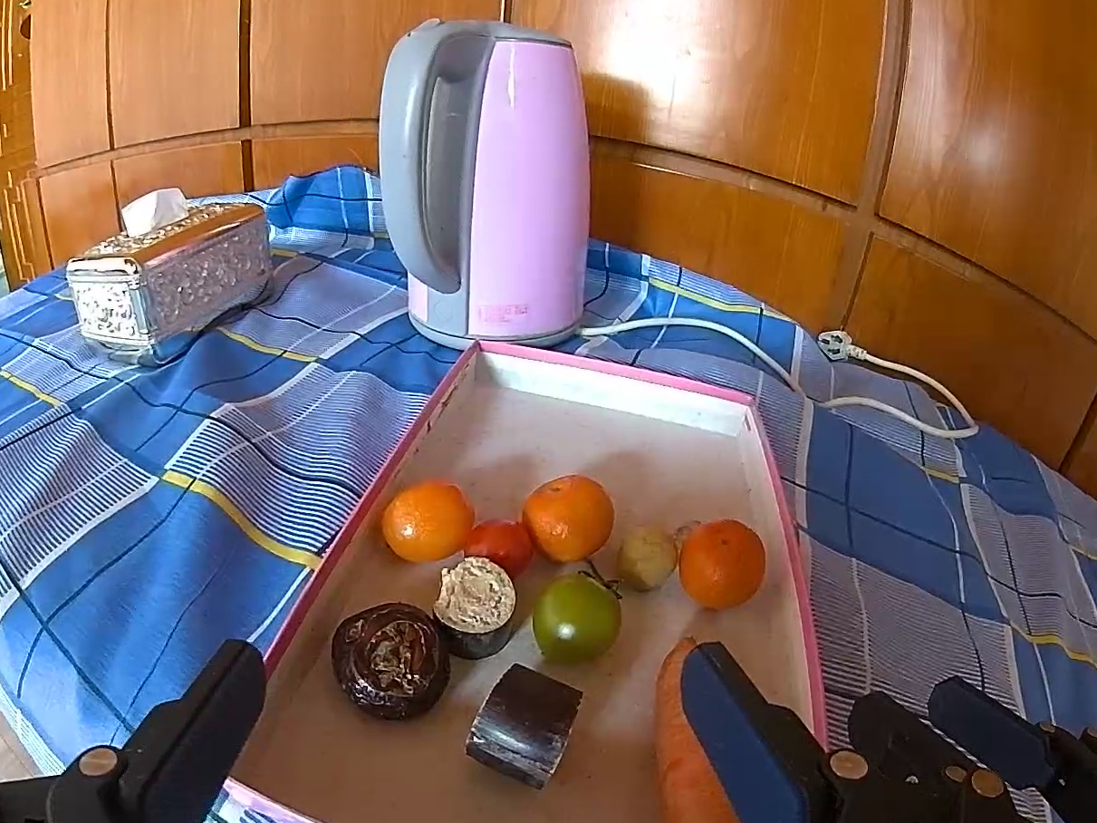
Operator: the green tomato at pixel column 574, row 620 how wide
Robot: 0.03 meters
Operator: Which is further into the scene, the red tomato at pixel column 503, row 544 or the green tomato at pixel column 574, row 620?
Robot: the red tomato
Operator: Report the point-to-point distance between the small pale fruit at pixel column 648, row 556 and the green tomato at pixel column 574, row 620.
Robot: 0.05 meters
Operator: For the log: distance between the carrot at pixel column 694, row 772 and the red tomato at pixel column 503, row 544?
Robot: 0.12 meters
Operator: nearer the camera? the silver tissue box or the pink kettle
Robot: the pink kettle
